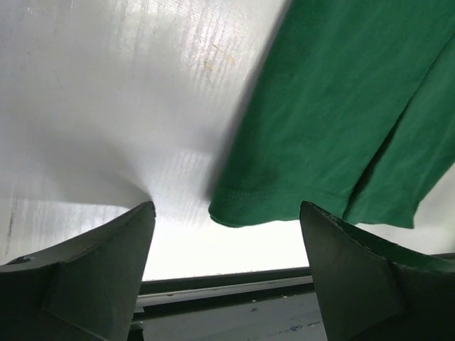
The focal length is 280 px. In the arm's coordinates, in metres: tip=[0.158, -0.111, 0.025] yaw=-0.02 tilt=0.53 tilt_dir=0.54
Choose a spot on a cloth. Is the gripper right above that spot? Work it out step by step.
Cloth: pixel (346, 131)
Where the gripper would land: (215, 194)
Offset right in the picture ≈ 0.092 m
Offset up in the picture ≈ 0.019 m
Picture right, in the arm's axes = (cos(yaw), sin(yaw)) = (cos(-0.02), sin(-0.02)) = (1.000, -0.020)
Picture up, in the arm's axes = (-sin(yaw), cos(yaw)) = (0.020, 1.000)
Move = offset right × picture right + offset up × picture up = 0.092 × (1.000, -0.020) + 0.019 × (0.020, 1.000) = (0.092, 0.017) m
New position = tip + move = (0.158, -0.111) + (0.092, 0.017) = (0.250, -0.094) m
Distance to move = √(0.092² + 0.017²) = 0.094 m
Lined up (within 0.02 m)? 0.094 ≥ 0.02, so no
